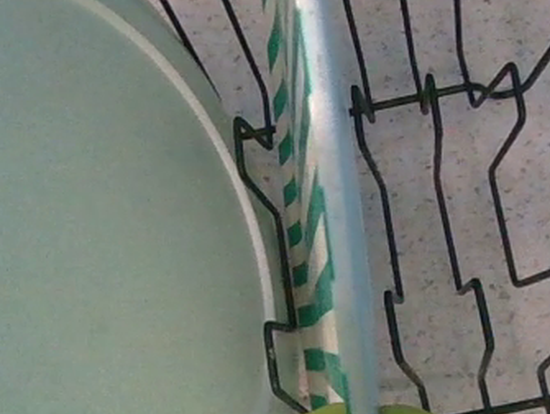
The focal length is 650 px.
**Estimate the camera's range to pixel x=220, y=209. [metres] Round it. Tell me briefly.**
About 0.26 m from the camera.

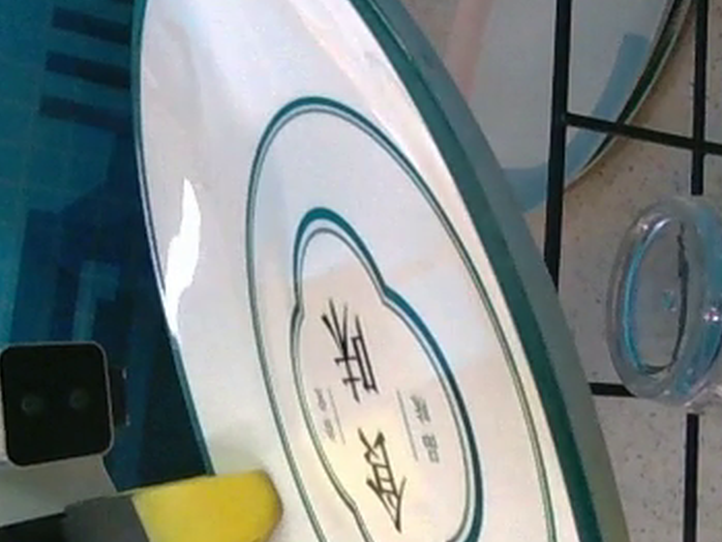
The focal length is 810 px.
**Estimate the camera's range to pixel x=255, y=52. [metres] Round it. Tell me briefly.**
About 0.15 m from the camera.

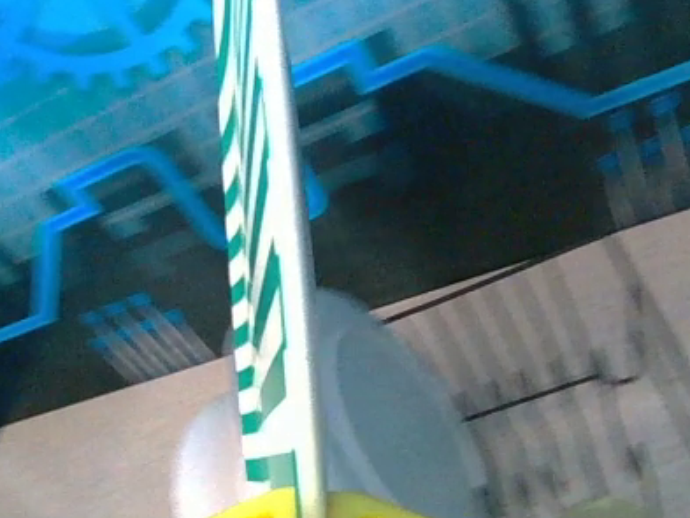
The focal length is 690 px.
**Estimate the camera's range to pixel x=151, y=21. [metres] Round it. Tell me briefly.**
About 0.57 m from the camera.

